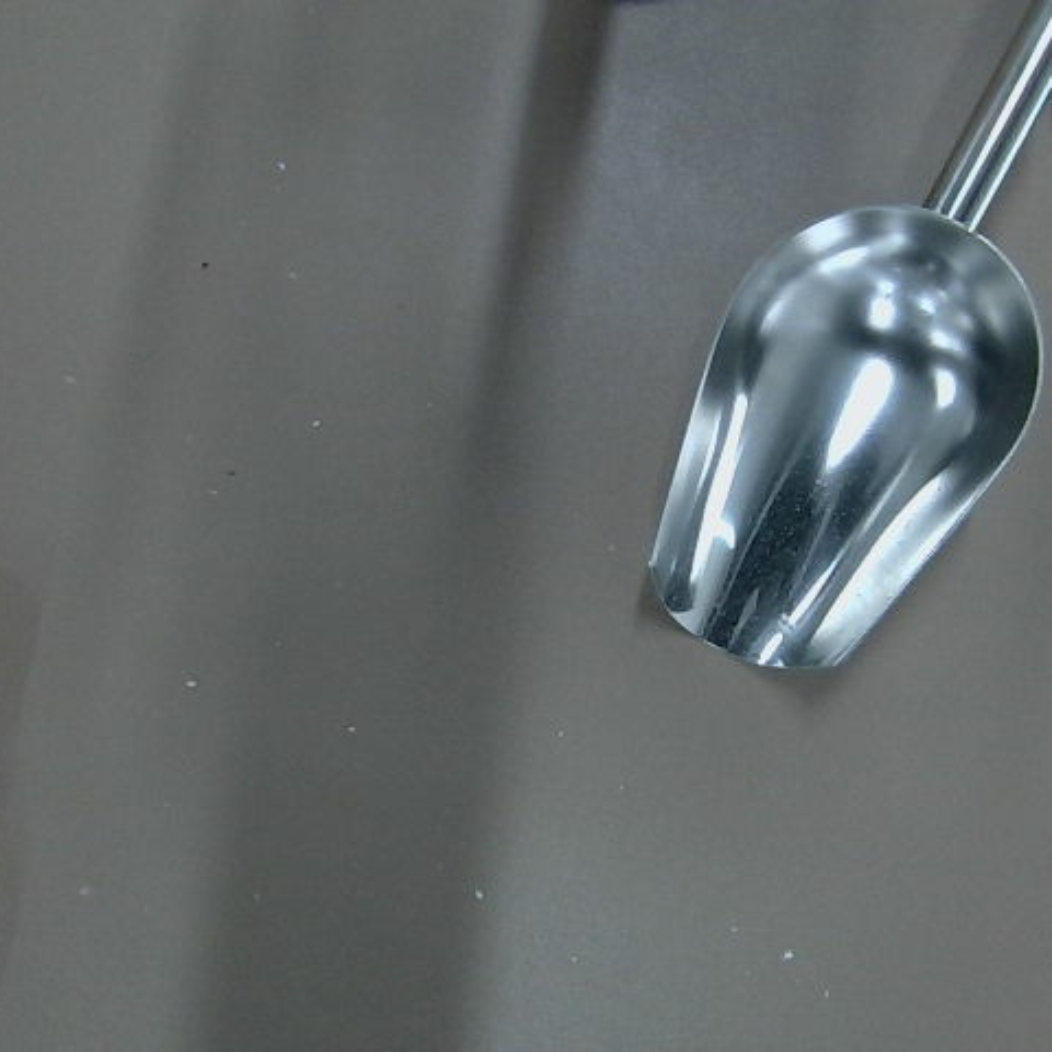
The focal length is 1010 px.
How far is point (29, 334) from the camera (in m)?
0.34
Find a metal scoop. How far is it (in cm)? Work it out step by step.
Location: (866, 399)
Endpoints: (753, 270), (1040, 373)
Size in pixels = sqrt((1040 - 753)^2 + (373 - 270)^2) = 305 px
True size ≈ 8.9 cm
Distance from the camera = focal length * true size / size in pixels = 1010 * 8.9 / 305 = 29.5 cm
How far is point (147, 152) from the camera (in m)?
0.35
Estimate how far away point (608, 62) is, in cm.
35.1
